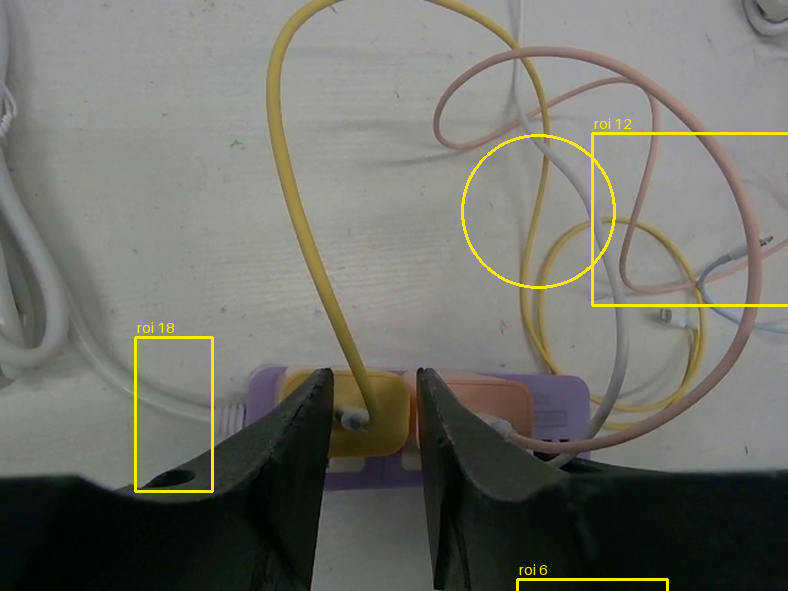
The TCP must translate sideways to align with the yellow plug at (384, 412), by 0.1 inches right.
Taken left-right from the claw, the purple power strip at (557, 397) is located 3.2 inches right.
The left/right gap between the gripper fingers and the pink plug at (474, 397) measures 1.3 inches right.
